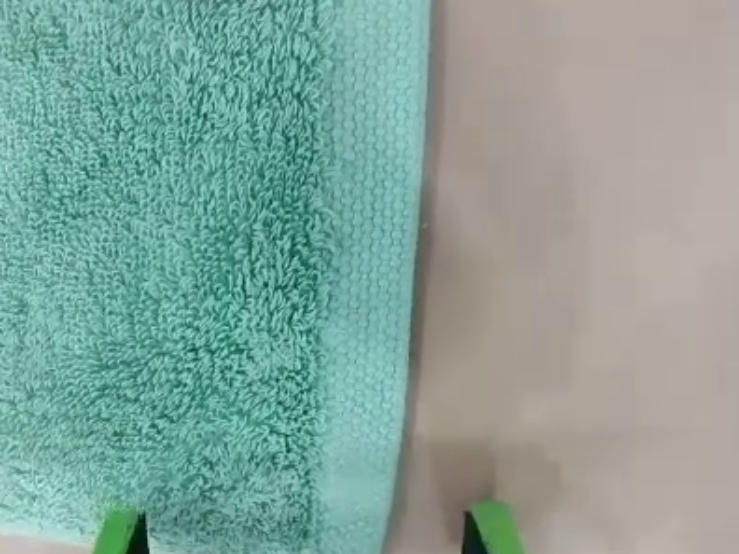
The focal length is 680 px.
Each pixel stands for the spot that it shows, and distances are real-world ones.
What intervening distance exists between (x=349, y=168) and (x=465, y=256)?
0.028 meters

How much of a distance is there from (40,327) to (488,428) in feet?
0.328

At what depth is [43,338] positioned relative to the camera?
0.137 metres

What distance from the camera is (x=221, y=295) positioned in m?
0.132

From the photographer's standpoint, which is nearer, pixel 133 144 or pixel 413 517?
pixel 133 144

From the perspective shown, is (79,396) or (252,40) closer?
(252,40)

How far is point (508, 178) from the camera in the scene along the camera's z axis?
4.93 inches

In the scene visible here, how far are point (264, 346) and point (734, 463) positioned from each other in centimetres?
11.3

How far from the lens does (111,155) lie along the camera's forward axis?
4.95 inches

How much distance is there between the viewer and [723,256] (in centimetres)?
12.7

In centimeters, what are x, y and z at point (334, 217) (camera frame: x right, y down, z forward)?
(-0.6, -1.1, 12.8)

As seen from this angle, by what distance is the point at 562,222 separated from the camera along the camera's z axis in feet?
0.417

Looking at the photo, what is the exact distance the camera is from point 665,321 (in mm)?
132

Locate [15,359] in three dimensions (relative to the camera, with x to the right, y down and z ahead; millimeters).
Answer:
(-80, 17, 138)

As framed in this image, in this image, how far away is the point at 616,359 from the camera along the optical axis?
135 mm

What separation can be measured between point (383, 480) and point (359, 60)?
8.8 centimetres

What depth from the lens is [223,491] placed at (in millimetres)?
146

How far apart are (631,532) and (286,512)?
0.083 meters

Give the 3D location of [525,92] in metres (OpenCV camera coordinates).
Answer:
(0.029, -0.034, 0.121)

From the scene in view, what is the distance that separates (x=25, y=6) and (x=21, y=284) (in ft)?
0.196

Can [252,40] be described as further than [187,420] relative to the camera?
No
